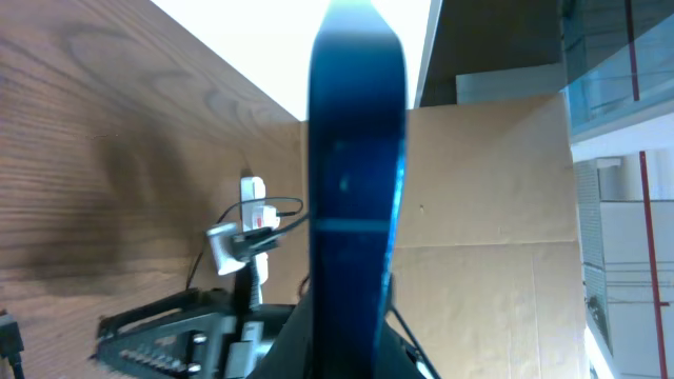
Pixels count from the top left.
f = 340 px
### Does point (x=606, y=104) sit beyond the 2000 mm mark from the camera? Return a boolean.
True

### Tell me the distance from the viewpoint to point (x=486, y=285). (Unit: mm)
About 950 mm from the camera.

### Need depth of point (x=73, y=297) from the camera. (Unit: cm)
The camera is 30.5 cm from point (x=73, y=297).

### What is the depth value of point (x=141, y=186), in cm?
I'd say 39.6 cm.

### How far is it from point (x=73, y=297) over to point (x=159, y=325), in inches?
I get 5.1 in.

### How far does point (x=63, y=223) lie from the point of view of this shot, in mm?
Point (x=63, y=223) sits about 299 mm away.

